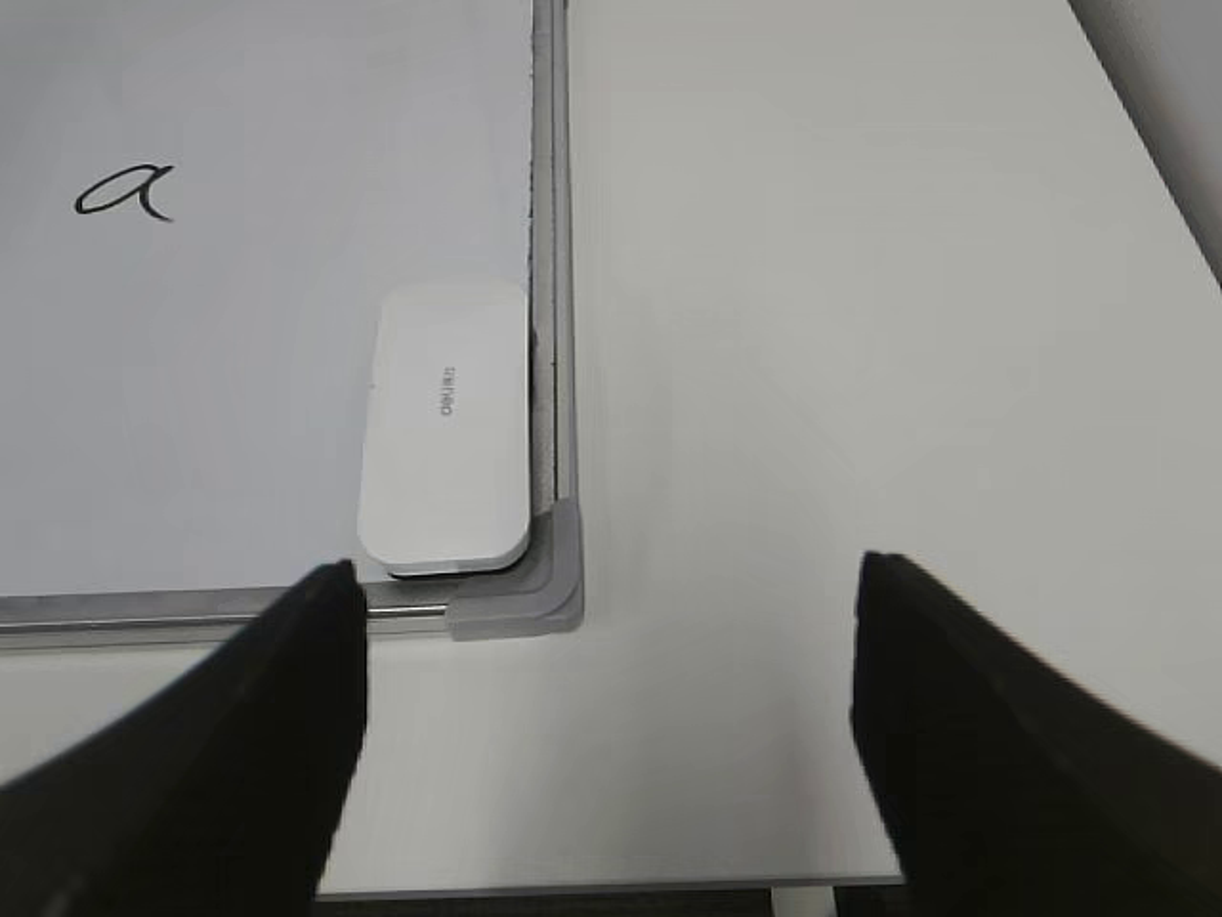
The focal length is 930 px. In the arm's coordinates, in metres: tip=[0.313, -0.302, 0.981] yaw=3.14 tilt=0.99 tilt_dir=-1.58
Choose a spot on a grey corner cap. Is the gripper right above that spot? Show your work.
Grey corner cap: at (526, 589)
Going straight down, the gripper lands at: (596, 860)
Error right in the picture ≈ -0.024 m
Error up in the picture ≈ 0.090 m
Picture right, in the arm's axes = (cos(yaw), sin(yaw)) = (cos(3.14), sin(3.14)) = (-1.000, 0.002)
Picture up, in the arm's axes = (-sin(yaw), cos(yaw)) = (-0.002, -1.000)
Move = error right * picture right + error up * picture up = -0.024 * (-1.000, 0.002) + 0.090 * (-0.002, -1.000) = (0.024, -0.090) m
Goal = tip + move = (0.313, -0.302) + (0.024, -0.090) = (0.337, -0.392) m
Length of the move = sqrt(0.024^2 + (-0.090)^2) = 0.093 m
Lined up (within 0.02 m)? 0.093 >= 0.02, so no
